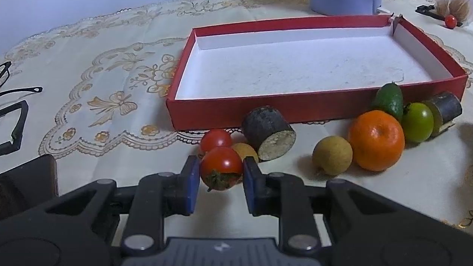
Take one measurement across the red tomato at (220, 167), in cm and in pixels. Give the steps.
True span ≈ 2.4 cm
Opposite edges: (220, 146), (221, 190)
Span in pixels = √((221 − 220)² + (190 − 146)²) = 44 px
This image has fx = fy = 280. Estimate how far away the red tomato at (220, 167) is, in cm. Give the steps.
Depth = focal length × true span ÷ span in pixels = 280 × 2.4 ÷ 44 = 15.3 cm
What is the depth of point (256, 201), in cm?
10.1
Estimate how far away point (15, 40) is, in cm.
87.2
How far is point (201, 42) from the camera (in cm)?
39.3
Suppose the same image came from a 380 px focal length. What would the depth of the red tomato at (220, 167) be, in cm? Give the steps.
Depth = focal length × true span ÷ span in pixels = 380 × 2.4 ÷ 44 = 20.7 cm
